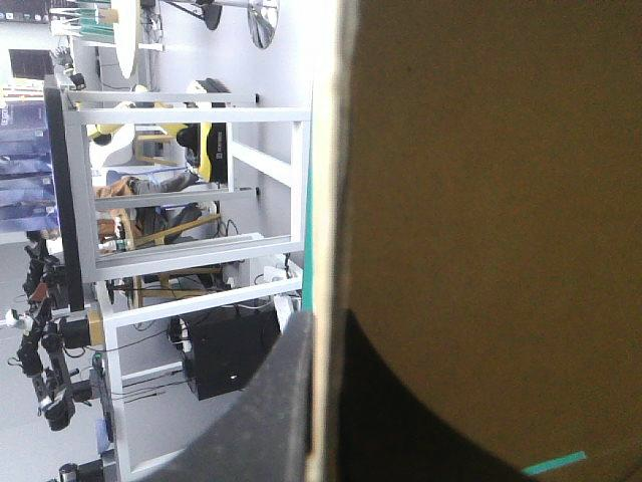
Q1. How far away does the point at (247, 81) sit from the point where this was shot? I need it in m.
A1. 3.37

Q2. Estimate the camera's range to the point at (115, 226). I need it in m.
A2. 3.88

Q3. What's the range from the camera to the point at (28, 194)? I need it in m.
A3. 2.33

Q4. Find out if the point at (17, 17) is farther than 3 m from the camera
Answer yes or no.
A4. yes

